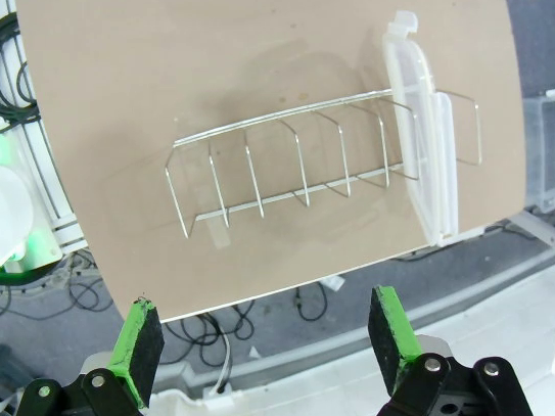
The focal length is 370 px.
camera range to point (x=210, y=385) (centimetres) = 151.1
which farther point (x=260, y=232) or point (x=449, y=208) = point (x=260, y=232)
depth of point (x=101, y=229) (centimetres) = 39.9
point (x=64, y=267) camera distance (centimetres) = 128.9
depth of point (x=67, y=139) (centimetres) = 36.2
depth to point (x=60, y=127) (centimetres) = 35.6
